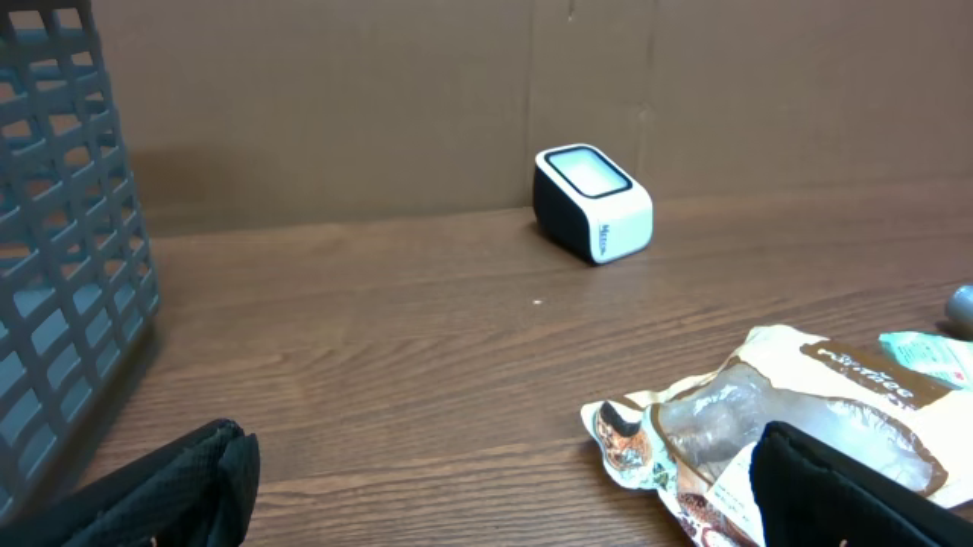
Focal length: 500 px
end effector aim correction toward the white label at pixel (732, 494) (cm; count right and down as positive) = (12.0, 13.1)
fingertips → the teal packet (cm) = 38.0
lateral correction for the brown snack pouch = right
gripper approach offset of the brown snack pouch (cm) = 13.8
